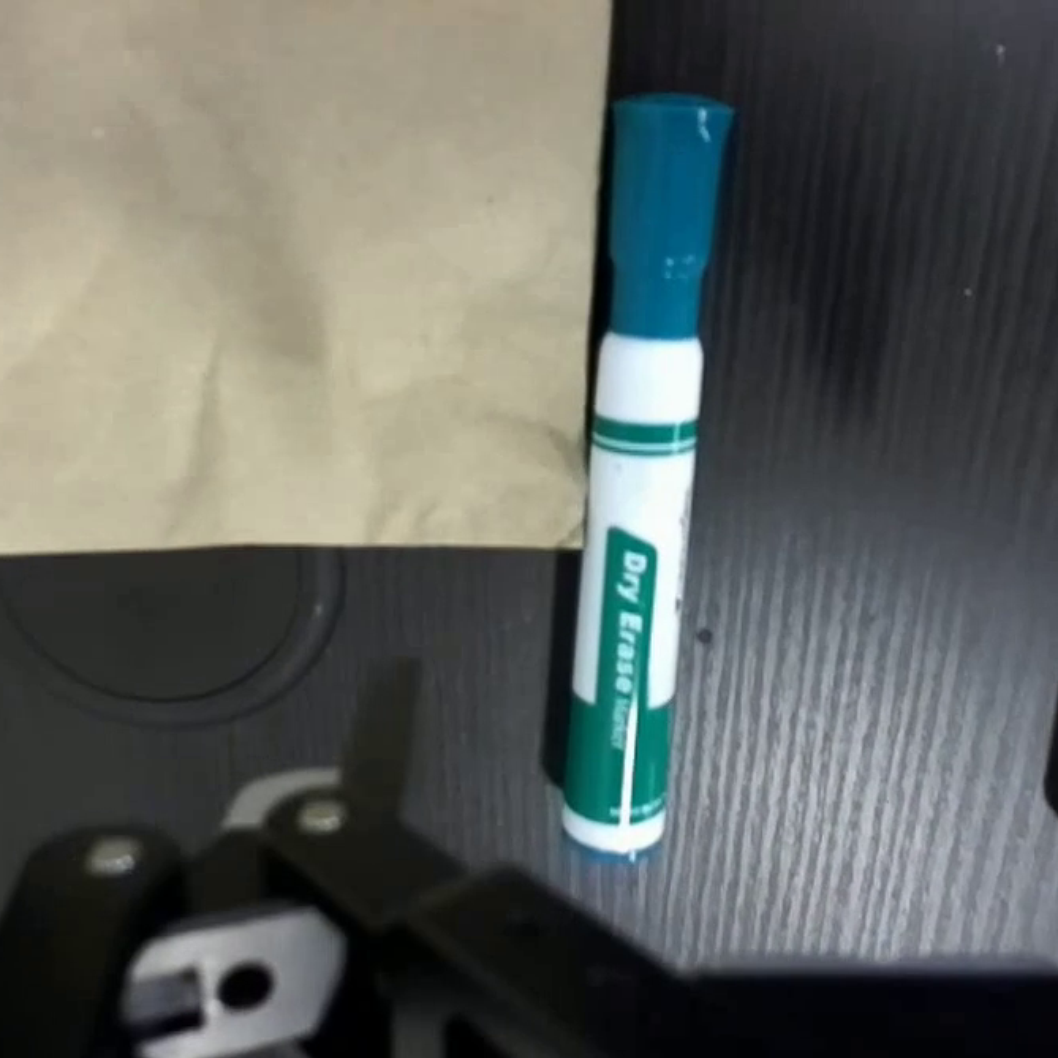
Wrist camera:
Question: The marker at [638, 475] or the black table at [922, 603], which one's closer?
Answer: the marker

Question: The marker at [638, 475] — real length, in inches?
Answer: about 5.2 inches

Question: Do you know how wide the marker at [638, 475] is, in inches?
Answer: about 0.7 inches

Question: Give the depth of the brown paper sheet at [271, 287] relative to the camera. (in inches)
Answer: about 7.6 inches

